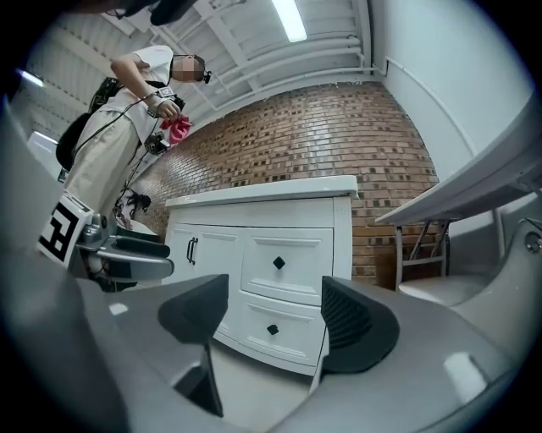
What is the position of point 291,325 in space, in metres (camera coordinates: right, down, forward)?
(0.058, 0.327, 0.308)

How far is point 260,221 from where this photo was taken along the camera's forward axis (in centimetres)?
43.2

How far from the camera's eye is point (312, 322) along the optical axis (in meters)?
0.289

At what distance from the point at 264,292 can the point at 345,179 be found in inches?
16.14

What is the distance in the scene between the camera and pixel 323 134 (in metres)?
0.885

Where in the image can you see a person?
(126,109)

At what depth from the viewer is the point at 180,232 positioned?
62.1cm

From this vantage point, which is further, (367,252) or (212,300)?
(367,252)

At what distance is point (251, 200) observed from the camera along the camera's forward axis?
1.468 ft

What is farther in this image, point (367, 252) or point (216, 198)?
point (367, 252)

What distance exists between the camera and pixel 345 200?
0.332 metres

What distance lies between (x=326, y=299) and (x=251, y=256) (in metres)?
0.362

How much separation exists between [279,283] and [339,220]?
0.256m

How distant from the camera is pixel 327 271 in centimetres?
31.2

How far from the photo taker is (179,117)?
18.19 inches

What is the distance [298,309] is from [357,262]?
1.702 feet

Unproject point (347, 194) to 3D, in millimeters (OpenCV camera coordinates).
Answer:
(210, -56, 324)

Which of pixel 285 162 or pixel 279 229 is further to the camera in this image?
pixel 285 162
